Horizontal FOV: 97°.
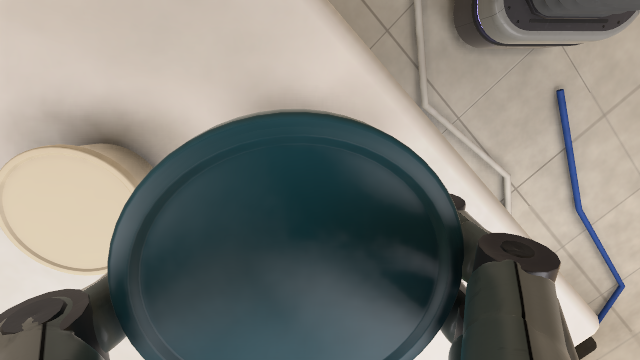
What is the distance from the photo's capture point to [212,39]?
0.870 feet

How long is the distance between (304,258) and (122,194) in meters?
0.240

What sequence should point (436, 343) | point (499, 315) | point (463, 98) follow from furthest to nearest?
1. point (463, 98)
2. point (436, 343)
3. point (499, 315)

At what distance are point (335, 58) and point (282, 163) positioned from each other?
243 mm

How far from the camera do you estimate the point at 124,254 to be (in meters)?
0.067

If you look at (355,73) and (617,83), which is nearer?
(355,73)

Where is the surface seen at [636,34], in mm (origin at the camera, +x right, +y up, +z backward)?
(1221, 562, -1101)

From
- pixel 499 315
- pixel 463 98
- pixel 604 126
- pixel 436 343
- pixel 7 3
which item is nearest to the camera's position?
pixel 499 315

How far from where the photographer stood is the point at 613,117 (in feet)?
3.959

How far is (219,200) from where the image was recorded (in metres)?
0.067

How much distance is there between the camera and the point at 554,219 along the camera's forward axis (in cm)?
135.5

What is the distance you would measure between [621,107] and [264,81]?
5.305ft

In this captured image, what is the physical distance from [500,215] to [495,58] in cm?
99.7

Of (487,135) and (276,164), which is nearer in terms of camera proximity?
(276,164)

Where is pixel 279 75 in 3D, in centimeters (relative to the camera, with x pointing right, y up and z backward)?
(-4.0, 10.3, -28.0)

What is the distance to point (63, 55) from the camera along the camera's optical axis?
26.0 centimetres

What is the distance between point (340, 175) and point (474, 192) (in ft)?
1.072

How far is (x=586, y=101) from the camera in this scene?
3.852ft

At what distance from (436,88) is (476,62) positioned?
0.566 ft

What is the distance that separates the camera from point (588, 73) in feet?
3.728

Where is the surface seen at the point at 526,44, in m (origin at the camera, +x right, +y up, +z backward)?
(0.668, 0.438, -0.923)

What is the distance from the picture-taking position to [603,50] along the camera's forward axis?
1111mm

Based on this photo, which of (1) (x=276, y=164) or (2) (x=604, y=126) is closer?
(1) (x=276, y=164)
